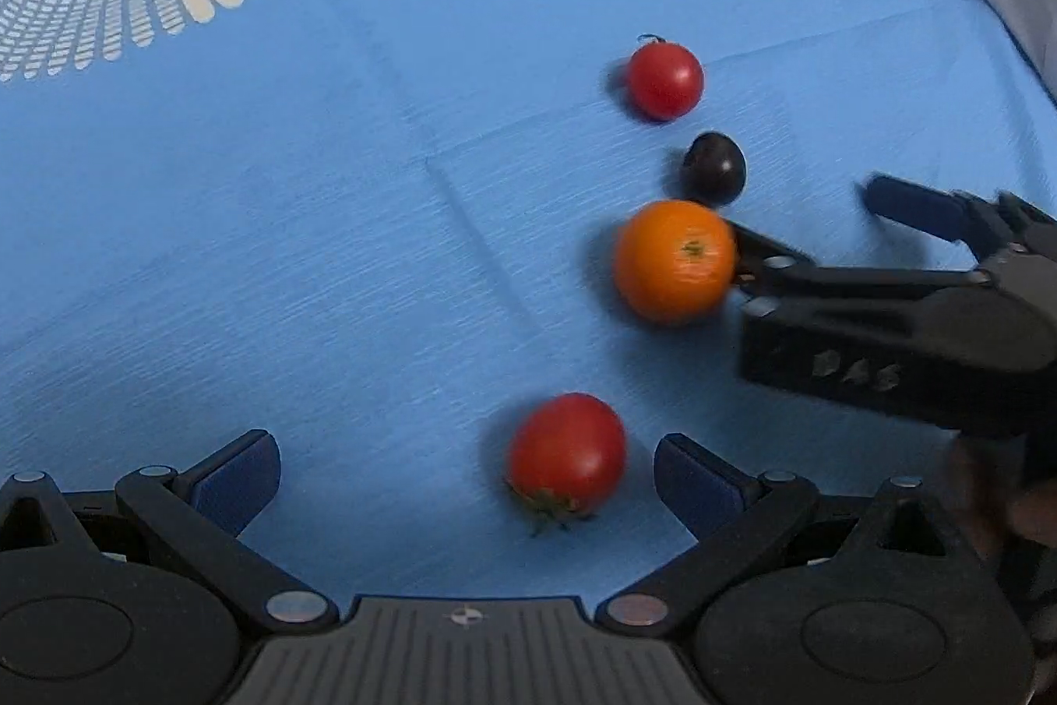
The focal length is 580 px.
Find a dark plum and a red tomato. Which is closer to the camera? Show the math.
Dark plum: pixel (714, 168), depth ≈ 18.1 cm
Red tomato: pixel (566, 452), depth ≈ 13.5 cm
Depths: 13.5 < 18.1
Closer to the camera: red tomato
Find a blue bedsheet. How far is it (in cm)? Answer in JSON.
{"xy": [174, 246], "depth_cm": 16.5}
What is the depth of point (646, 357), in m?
0.169
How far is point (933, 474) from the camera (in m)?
0.160
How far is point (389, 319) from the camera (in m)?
0.164
